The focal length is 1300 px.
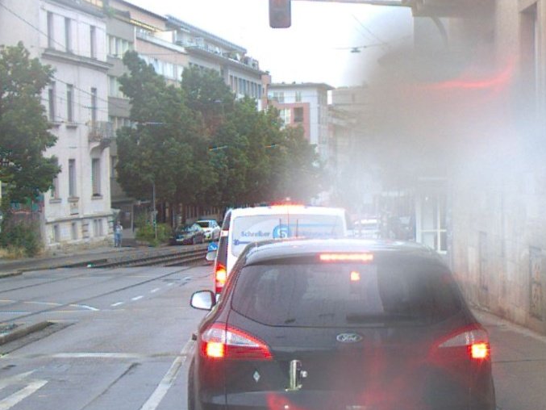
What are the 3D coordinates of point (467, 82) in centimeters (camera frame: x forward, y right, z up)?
(2421, 362, 217)

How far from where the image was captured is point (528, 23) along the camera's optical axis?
734 inches

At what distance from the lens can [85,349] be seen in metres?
17.5

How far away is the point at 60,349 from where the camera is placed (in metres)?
17.7

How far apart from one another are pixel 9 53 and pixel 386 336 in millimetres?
69782

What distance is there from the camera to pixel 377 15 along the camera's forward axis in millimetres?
26296

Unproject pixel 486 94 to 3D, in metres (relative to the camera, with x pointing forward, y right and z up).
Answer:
(22.14, 3.65, 1.78)

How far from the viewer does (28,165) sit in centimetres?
6698

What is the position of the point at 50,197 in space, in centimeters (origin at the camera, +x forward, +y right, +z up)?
(7484, -1270, 40)

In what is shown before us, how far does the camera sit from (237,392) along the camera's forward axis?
7034mm

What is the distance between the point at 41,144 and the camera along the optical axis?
6615 cm

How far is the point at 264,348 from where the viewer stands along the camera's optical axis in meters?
7.00

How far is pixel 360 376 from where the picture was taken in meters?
6.90

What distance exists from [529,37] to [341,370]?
12.6m
